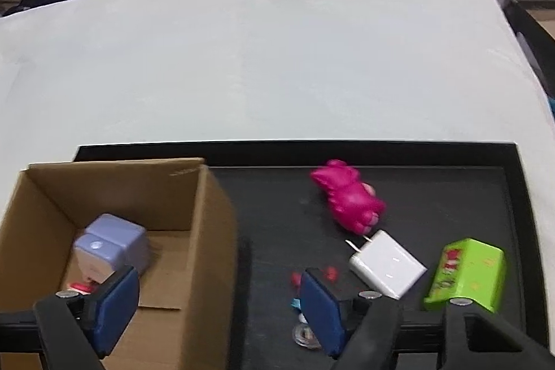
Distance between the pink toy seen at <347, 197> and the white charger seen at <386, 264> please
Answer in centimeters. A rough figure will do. Around 6 cm.
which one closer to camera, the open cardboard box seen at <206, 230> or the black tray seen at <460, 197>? The open cardboard box.
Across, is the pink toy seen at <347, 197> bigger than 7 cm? Nope.
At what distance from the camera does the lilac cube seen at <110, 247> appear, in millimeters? Around 304 mm.
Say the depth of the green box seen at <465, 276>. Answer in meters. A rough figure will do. Around 0.24 m.
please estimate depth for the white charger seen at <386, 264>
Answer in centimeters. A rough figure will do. Around 29 cm.
